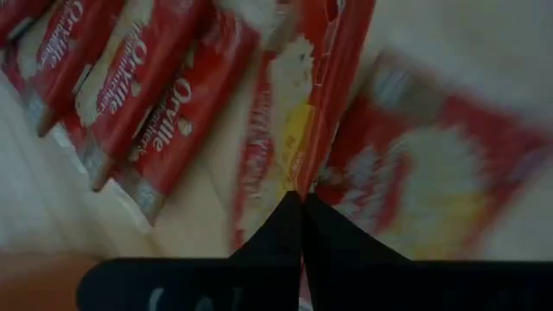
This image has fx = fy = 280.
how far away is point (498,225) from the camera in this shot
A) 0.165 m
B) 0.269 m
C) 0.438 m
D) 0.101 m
A
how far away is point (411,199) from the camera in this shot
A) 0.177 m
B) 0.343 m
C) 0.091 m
A
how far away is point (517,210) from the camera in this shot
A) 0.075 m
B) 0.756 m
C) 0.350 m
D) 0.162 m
D
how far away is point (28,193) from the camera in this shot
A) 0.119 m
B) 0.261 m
B
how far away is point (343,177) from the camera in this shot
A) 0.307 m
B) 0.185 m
B
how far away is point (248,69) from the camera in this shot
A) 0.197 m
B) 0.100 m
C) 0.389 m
A
